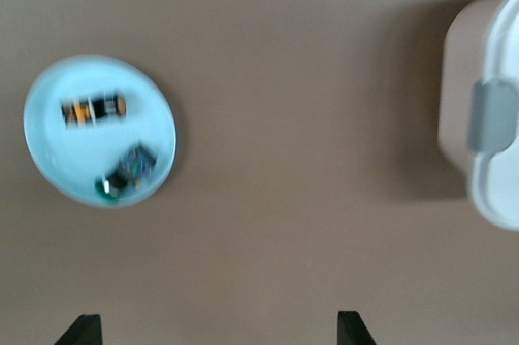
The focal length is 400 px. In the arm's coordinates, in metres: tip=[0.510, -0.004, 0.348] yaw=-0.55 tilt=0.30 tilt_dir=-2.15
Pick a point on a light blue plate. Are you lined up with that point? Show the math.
Light blue plate: pixel (71, 154)
Spot straight below the gripper: (240, 110)
Gap right in the picture ≈ -0.219 m
Gap up in the picture ≈ -0.051 m
Picture right, in the arm's axes = (cos(yaw), sin(yaw)) = (cos(-0.55), sin(-0.55)) = (0.853, -0.523)
Picture up, in the arm's axes = (-sin(yaw), cos(yaw)) = (0.523, 0.853)
Move = gap right × picture right + gap up × picture up = -0.219 × (0.853, -0.523) + (-0.051) × (0.523, 0.853) = (-0.213, 0.071) m
Target = tip + move = (0.510, -0.004) + (-0.213, 0.071) = (0.297, 0.067) m
Distance to move = √((-0.213)² + 0.071²) = 0.225 m
Lined up (within 0.02 m)? 0.225 ≥ 0.02, so no
